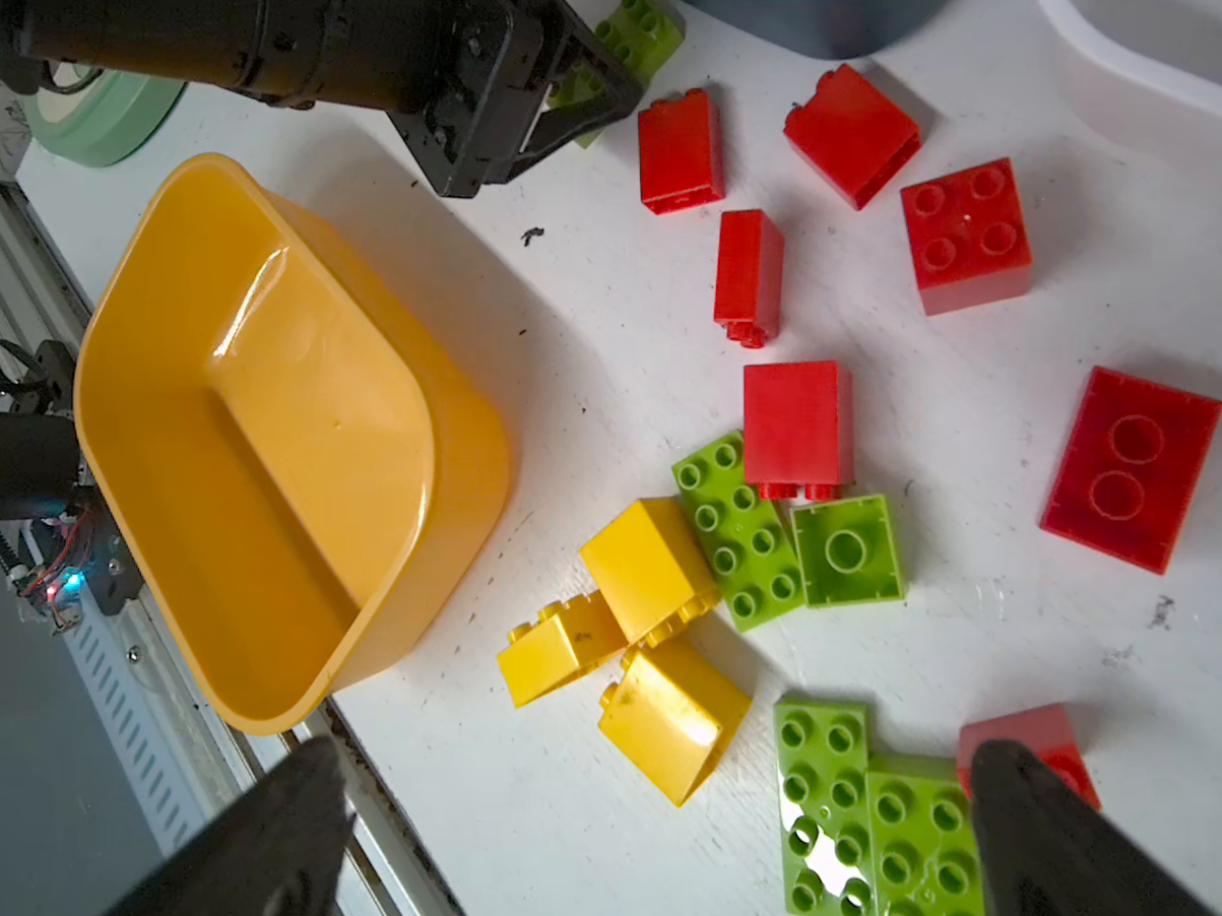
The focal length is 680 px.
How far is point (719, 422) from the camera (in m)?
0.273
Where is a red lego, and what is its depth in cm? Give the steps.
Position in the image: (1143, 429)
Edges: (1100, 551), (1159, 384)
Size in pixels = √((1159 - 1100)² + (551 - 384)²) = 177 px
Real size ≈ 4.8 cm
Distance = focal length × real size / size in pixels = 680 × 4.8 / 177 = 18.4 cm
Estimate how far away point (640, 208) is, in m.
0.299
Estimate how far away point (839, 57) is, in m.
0.261
